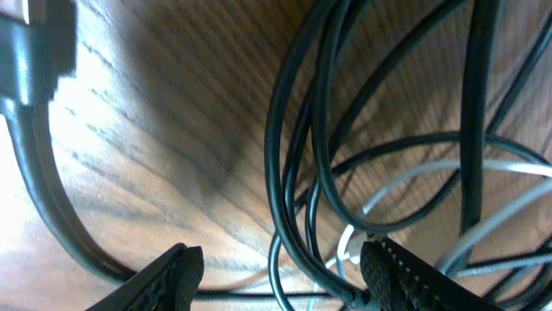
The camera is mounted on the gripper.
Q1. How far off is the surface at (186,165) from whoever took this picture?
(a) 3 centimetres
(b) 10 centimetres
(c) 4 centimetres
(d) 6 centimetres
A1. b

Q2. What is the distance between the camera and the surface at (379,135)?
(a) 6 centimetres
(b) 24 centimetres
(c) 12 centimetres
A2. c

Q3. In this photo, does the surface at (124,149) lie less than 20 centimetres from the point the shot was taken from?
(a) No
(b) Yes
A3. b

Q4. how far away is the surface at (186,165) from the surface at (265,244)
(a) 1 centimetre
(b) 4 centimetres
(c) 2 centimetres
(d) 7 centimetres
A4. d

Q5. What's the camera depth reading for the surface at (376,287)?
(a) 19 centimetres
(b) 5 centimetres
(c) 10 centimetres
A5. c

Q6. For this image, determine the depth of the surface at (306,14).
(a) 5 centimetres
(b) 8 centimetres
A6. b

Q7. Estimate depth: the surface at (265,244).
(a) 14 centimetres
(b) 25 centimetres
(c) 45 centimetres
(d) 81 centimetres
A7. a

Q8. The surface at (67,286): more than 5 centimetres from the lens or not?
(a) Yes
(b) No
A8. a

